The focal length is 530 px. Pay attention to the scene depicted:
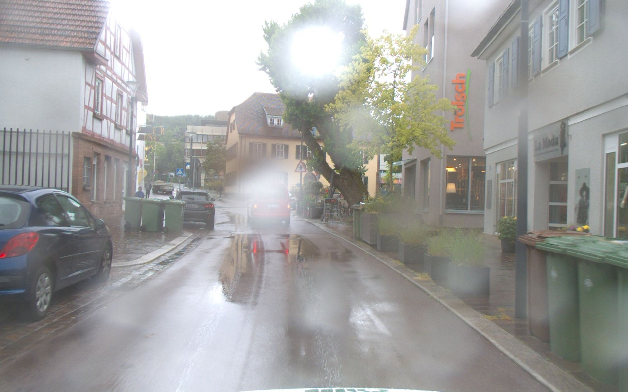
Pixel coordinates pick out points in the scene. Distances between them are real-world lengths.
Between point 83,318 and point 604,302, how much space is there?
18.0 ft

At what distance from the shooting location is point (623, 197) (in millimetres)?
9198

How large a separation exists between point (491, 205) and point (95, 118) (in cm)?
1457

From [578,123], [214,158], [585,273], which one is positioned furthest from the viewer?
[214,158]

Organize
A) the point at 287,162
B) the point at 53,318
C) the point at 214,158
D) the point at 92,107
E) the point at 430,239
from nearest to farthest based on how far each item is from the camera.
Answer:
1. the point at 53,318
2. the point at 430,239
3. the point at 92,107
4. the point at 287,162
5. the point at 214,158

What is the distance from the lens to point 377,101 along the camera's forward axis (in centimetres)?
1475

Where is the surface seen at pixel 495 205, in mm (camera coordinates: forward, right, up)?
(17036, 5696, -391)

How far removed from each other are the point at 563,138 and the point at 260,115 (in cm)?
5368

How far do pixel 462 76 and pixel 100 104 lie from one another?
15032 millimetres

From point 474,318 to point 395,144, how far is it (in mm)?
9130

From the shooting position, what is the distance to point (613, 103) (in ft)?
30.5

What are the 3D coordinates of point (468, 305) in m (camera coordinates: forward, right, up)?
(7.40, 2.09, -1.50)

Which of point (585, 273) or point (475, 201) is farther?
point (475, 201)

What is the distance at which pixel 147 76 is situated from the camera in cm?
2636

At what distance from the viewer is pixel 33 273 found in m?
5.82

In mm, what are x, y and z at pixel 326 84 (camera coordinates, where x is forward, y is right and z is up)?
(21954, 311, 4317)

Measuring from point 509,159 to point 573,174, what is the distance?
15.9 feet

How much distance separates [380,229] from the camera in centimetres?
1446

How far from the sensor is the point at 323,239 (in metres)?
17.1

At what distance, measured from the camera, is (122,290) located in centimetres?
818

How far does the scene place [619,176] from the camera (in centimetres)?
1111

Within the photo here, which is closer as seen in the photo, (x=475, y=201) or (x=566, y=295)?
(x=566, y=295)

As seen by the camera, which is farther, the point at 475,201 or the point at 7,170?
the point at 475,201
